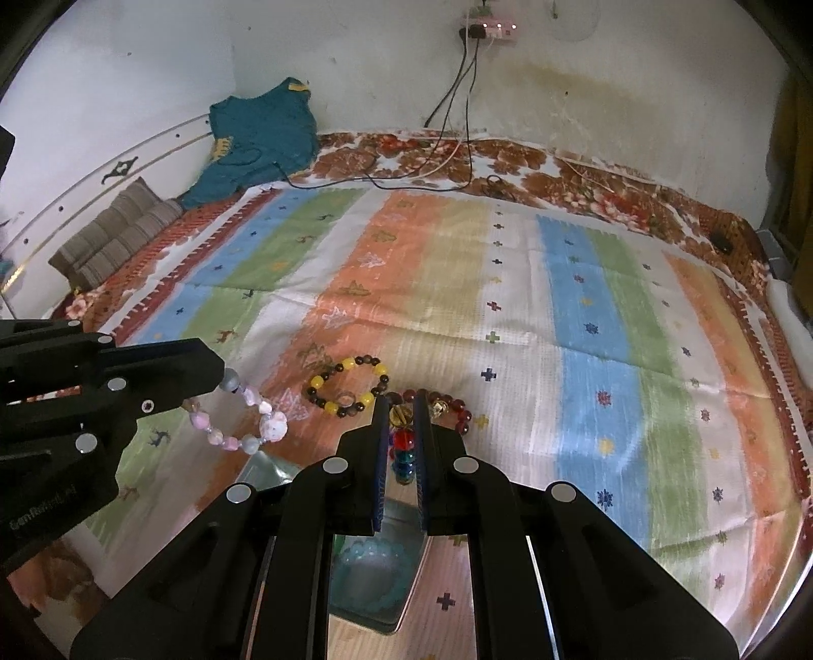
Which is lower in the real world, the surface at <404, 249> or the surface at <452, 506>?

The surface at <404, 249>

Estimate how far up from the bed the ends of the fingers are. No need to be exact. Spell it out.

One hundred fifty-six millimetres

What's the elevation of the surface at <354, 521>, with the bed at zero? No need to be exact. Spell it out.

One hundred ninety-six millimetres

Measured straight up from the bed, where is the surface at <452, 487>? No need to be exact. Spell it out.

One hundred ninety-three millimetres

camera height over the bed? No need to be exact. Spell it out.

Two hundred seventy-six millimetres

